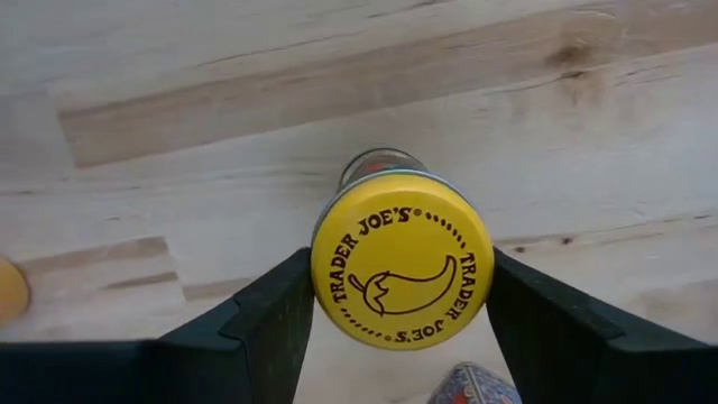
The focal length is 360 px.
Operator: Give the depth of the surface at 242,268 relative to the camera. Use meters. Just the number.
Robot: 0.181
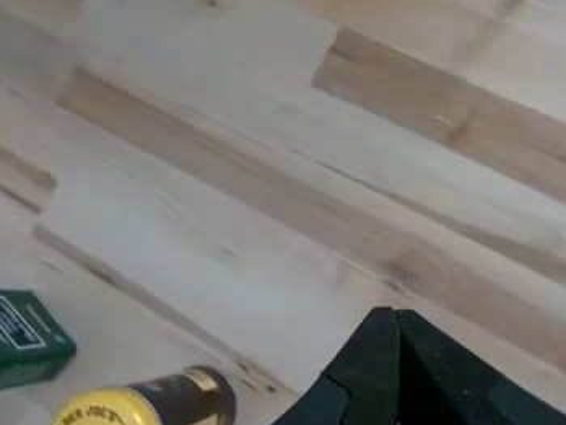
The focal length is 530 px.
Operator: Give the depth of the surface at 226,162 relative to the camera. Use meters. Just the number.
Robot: 0.350
